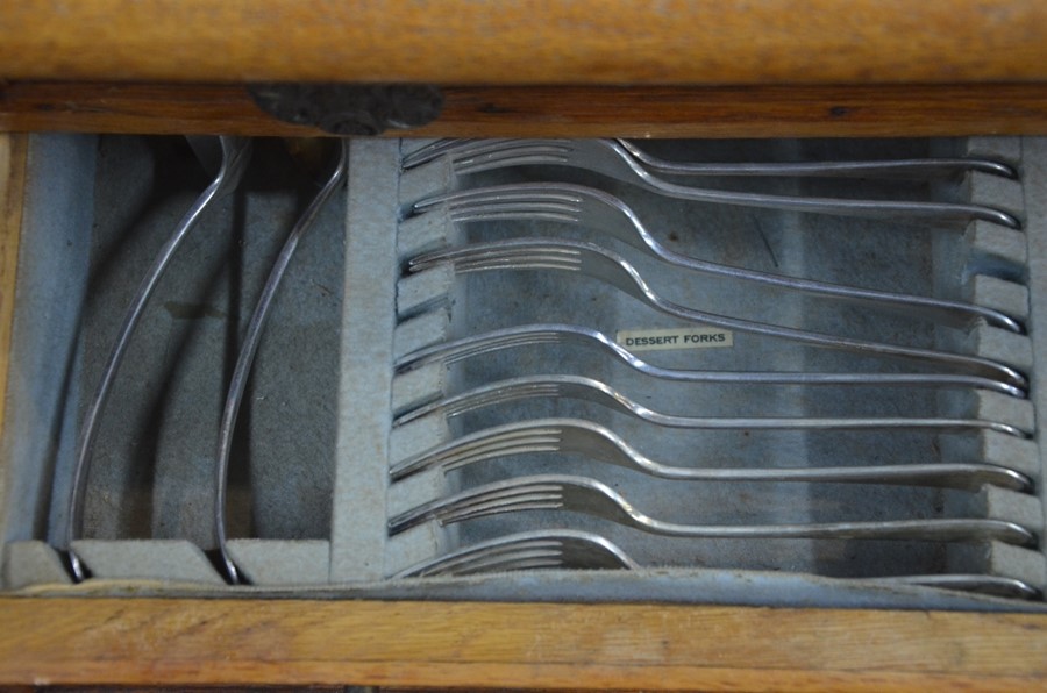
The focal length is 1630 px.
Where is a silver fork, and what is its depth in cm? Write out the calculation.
Location: (629, 516)
Opposite edges: (397, 516), (1034, 540)
Size in pixels = √((1034 - 397)² + (540 - 516)²) = 637 px
True size ≈ 17.0 cm
Distance = focal length · true size / size in pixels = 1630 · 17.0 / 637 = 43.5 cm
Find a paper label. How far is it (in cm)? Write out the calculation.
Location: (675, 338)
Opposite edges: (618, 340), (733, 337)
Size in pixels = √((733 - 618)² + (340 - 337)²) = 115 px
True size ≈ 3.4 cm
Distance = focal length · true size / size in pixels = 1630 · 3.4 / 115 = 48.2 cm
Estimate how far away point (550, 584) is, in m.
0.417
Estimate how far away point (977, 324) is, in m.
0.439
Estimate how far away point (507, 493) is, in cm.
43.8
